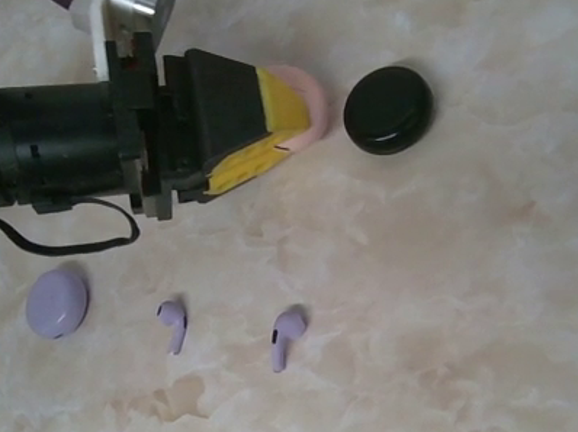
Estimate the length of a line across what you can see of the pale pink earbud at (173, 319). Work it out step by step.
True size ≈ 3.0 cm
Edge pixels: (167, 300), (182, 347)
Size in pixels = √((182 - 167)² + (347 - 300)²) = 49 px
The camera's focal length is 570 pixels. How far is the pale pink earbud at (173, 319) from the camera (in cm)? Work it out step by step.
Depth = focal length · true size / size in pixels = 570 · 3.0 / 49 = 34.9 cm
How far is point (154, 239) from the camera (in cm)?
38.5
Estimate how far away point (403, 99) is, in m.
0.296
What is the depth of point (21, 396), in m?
0.412
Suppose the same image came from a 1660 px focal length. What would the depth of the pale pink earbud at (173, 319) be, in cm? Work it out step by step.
Depth = focal length · true size / size in pixels = 1660 · 3.0 / 49 = 101.6 cm
